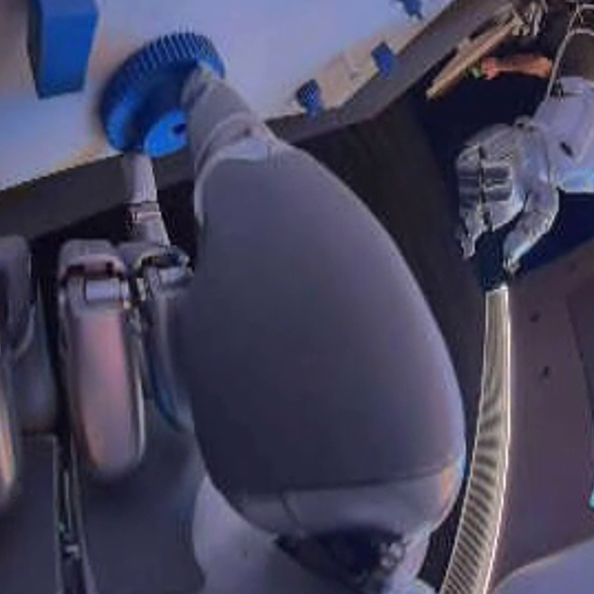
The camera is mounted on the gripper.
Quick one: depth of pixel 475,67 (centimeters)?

It's about 129.4 cm away.

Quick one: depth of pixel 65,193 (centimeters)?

It's about 14.3 cm away.

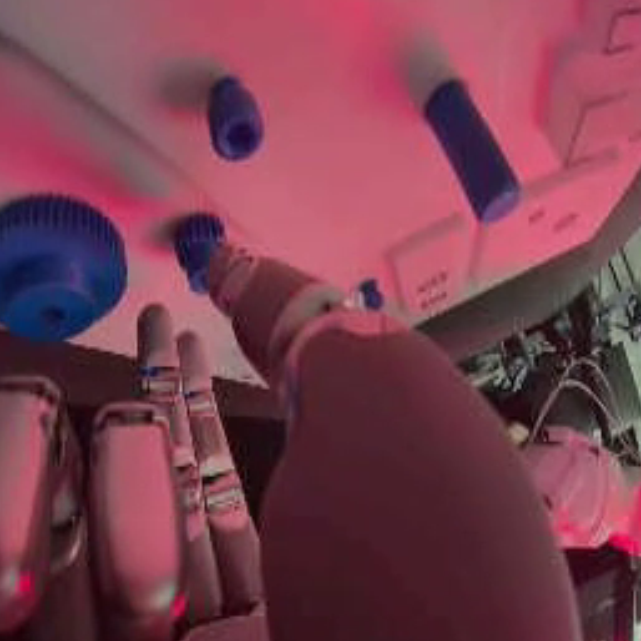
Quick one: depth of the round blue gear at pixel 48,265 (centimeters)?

It's about 9.2 cm away.

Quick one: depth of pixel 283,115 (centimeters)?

It's about 10.3 cm away.

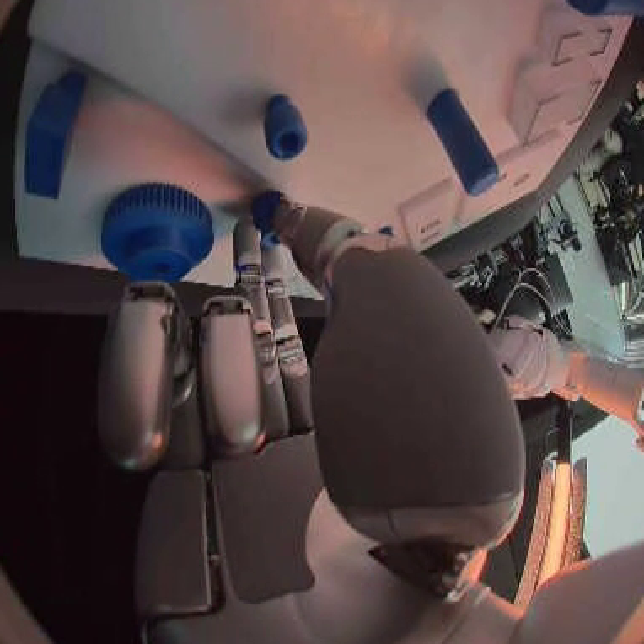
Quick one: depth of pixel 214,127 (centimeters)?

It's about 6.6 cm away.

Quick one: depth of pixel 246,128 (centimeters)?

It's about 7.2 cm away.

